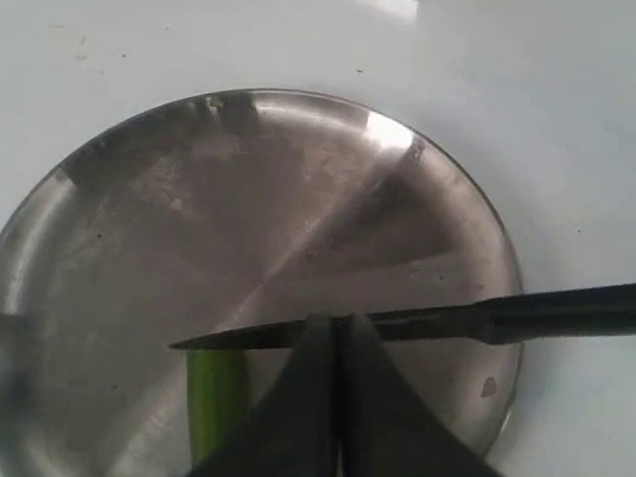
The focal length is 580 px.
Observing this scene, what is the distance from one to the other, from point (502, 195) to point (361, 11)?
0.203 m

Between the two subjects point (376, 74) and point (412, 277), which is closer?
point (412, 277)

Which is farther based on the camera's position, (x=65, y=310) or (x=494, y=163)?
(x=494, y=163)

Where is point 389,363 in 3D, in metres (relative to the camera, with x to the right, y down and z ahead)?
(0.012, 0.020, 0.097)

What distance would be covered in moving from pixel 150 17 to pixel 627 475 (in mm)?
416

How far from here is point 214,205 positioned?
0.329 m

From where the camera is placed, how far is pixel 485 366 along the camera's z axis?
0.906 feet

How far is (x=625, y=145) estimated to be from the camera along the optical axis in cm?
36.8

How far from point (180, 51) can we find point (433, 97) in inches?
7.20

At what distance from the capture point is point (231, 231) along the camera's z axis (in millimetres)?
320

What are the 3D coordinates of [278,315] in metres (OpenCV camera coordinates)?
(-0.020, 0.038, 0.292)

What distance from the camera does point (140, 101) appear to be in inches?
15.08

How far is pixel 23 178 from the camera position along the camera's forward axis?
0.343 metres

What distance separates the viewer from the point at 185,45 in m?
0.421

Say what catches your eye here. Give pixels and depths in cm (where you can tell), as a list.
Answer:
- vegetable (217,393): 25.2 cm
- knife (523,316)

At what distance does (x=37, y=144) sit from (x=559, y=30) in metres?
0.381

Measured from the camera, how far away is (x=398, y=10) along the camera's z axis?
0.454 metres

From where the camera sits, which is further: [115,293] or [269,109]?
[269,109]
